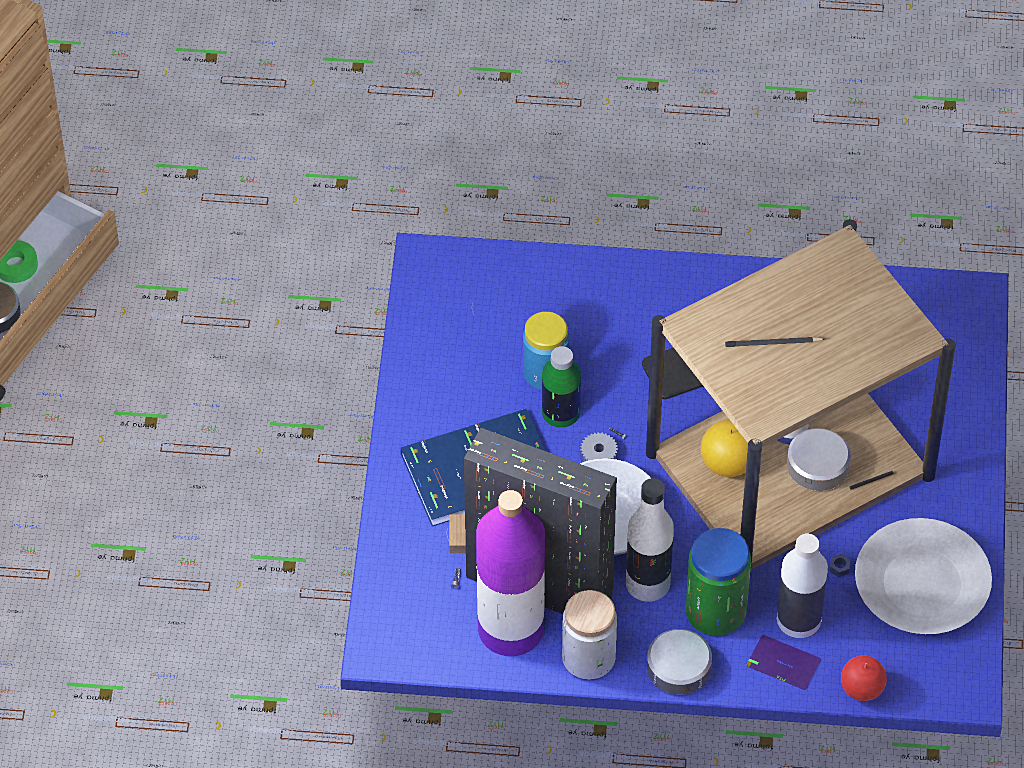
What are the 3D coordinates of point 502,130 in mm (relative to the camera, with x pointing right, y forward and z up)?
(-16, 6443, 419)

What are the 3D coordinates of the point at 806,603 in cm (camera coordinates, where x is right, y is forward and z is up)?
(38.5, 510.4, -28.7)

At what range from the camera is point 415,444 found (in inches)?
209.87

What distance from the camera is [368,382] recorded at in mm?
6154

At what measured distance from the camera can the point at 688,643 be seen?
513.0 cm

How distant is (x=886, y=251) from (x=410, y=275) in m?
1.085

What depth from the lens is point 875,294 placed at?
201.22 inches

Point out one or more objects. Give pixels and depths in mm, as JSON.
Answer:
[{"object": "jar", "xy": [589, 634], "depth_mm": 5044}]

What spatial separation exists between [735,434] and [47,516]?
127.5 centimetres

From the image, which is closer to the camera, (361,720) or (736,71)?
(361,720)

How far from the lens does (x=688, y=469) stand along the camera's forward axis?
5.308 metres

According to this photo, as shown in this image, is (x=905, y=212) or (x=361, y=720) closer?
(x=361, y=720)

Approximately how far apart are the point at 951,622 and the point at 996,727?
158 mm

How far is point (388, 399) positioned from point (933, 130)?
1.428 metres

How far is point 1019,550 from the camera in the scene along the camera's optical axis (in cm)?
597.4

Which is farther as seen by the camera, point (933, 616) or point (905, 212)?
point (905, 212)

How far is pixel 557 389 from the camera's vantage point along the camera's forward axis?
5.293m

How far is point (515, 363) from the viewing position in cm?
543.0
